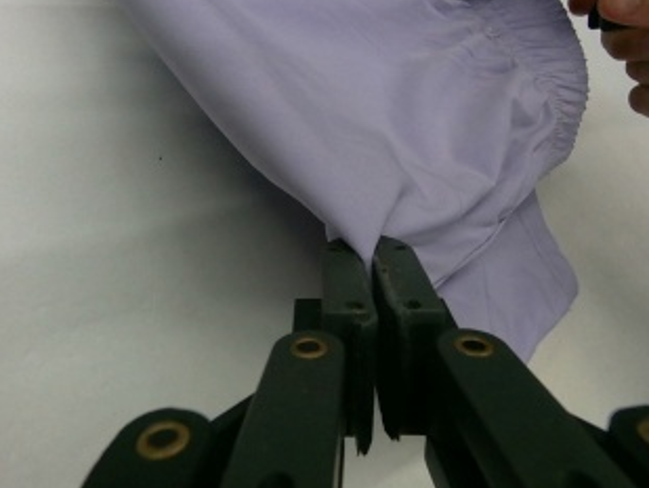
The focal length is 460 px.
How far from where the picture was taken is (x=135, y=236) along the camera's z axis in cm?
16.6

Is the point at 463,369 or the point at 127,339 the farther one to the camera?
the point at 127,339

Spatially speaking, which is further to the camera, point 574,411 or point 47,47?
point 574,411

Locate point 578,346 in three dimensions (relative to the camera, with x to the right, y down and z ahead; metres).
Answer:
(0.140, 0.056, 0.249)

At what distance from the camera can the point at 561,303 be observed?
0.806 ft

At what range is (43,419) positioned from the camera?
0.13 metres

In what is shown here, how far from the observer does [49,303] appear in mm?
145

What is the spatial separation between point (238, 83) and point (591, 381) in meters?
0.24

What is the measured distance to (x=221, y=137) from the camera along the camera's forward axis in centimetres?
20.1

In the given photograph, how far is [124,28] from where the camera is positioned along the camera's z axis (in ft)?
0.66

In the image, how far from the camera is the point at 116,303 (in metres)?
0.15

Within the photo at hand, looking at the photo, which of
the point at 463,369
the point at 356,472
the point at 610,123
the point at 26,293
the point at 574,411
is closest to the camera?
the point at 463,369

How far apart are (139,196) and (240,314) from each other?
0.06 m

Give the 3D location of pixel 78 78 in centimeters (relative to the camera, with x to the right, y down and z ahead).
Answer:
(-9.9, -6.7, 18.1)

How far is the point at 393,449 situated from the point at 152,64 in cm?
19.1

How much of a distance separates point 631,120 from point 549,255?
23.3cm

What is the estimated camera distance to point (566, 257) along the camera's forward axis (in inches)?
10.59
